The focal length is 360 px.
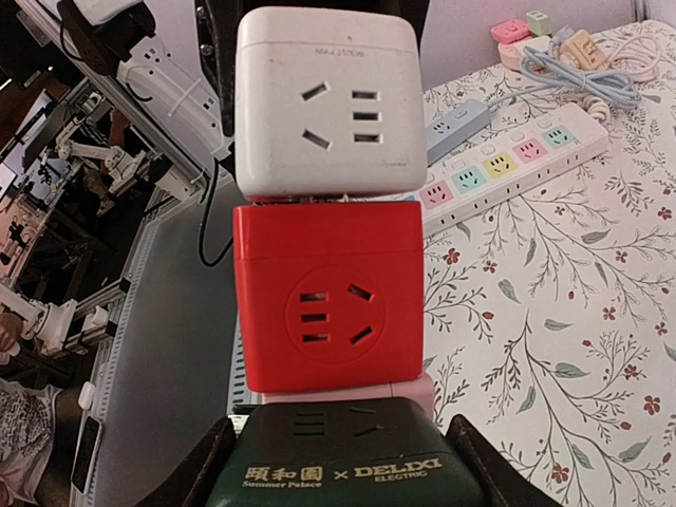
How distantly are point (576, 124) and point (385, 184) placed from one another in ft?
1.283

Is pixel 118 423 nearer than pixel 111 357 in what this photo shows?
Yes

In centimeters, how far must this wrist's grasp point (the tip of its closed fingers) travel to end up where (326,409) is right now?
1.0

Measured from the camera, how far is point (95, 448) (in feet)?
1.582

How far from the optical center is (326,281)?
0.101 m

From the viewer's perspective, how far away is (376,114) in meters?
0.095

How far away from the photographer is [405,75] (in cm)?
9.6

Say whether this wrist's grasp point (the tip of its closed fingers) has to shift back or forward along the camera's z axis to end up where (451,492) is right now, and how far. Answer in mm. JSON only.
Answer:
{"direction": "back", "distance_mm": 38}

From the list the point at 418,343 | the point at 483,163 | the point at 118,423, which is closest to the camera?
the point at 418,343

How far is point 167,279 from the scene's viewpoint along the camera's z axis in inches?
25.69

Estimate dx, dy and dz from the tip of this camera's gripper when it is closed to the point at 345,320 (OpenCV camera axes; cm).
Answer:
(0.1, -3.3, 1.0)

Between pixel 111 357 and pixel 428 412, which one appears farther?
pixel 111 357

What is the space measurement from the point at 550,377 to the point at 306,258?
272mm

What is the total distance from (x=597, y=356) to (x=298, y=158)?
304 millimetres

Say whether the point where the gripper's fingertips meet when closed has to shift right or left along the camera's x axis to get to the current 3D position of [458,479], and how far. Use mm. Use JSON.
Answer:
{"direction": "right", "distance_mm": 22}

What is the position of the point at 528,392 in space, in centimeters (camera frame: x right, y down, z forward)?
(16.3, 12.1, 26.5)

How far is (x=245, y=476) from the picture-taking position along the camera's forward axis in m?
0.061

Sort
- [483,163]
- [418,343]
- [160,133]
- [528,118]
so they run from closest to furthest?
[418,343] → [483,163] → [528,118] → [160,133]

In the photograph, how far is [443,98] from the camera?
545mm

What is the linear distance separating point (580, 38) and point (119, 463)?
95.7 cm

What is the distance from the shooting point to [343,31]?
9.0 centimetres

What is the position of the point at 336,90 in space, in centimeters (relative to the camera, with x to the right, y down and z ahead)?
(-0.1, -4.4, 9.2)

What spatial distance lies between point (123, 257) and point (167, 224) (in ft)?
7.590

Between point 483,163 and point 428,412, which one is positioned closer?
point 428,412

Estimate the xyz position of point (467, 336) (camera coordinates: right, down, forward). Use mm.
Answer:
(122, 80, 323)

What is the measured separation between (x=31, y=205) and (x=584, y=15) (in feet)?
11.835

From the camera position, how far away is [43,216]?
2378 millimetres
